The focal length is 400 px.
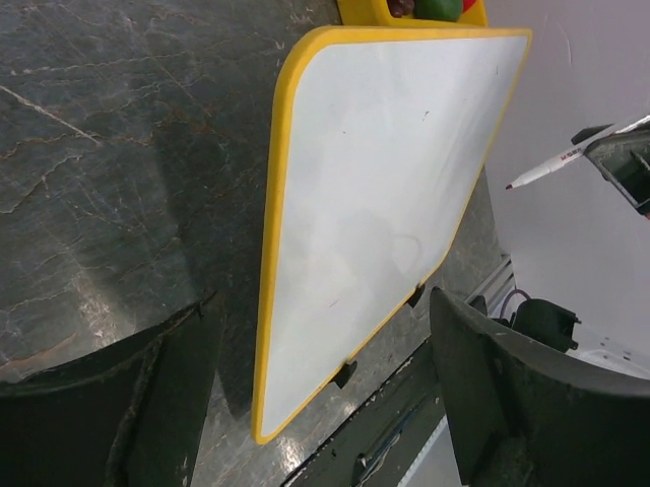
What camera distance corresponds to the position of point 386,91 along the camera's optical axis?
0.656 feet

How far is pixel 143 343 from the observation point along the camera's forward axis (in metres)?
0.091

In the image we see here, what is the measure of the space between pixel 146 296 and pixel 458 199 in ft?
1.082

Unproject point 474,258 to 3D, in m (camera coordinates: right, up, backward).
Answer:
(0.255, -0.024, -0.707)

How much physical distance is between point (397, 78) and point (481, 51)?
4.94 inches

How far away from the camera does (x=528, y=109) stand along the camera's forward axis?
0.750 m

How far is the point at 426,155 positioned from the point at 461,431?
0.218 metres

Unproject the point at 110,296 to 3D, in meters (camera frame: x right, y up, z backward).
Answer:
(-0.136, -0.032, -0.243)

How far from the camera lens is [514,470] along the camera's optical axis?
8.3 cm

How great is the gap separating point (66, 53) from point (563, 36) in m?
0.770

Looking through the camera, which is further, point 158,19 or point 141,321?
point 158,19

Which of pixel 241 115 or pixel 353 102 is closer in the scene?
pixel 353 102

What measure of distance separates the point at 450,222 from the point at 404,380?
0.662ft

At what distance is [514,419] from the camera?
8.3cm

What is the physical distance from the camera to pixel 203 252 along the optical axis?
0.969ft

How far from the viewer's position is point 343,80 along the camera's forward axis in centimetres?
16.6

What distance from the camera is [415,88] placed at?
226 mm

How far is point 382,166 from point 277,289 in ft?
0.318

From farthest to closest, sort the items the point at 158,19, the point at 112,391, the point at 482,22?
1. the point at 482,22
2. the point at 158,19
3. the point at 112,391

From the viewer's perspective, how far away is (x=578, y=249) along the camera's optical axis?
2.534ft

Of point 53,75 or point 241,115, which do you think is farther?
point 241,115

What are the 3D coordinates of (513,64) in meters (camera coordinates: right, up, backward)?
(0.170, 0.168, -0.369)

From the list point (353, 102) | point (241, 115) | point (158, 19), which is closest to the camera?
point (353, 102)
